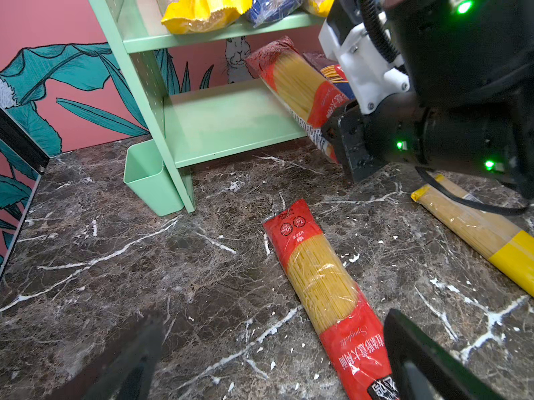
Query: How far forward of the tool tip is the red-ended pack at (348, 325), along the tool axis?
Result: Approximately 11.8 cm.
Query: What up/down adjustment of the end effector, in its own frame, centers it on the red-ended pack at (348, 325)?
Result: Down: 17.5 cm.
Query: To center the yellow bag at (190, 15) on the gripper's axis, what sideways and vertical motion is required?
Result: Left: 6.8 cm, up: 12.9 cm.
Query: Along the line the hand is pointing, how far ahead of the fingertips does the yellow-ended pack at (475, 222) lie?
Result: Approximately 24.6 cm.
Query: Is the yellow-ended pack at (475, 222) positioned to the left or right of the gripper in this frame?
Result: Right.
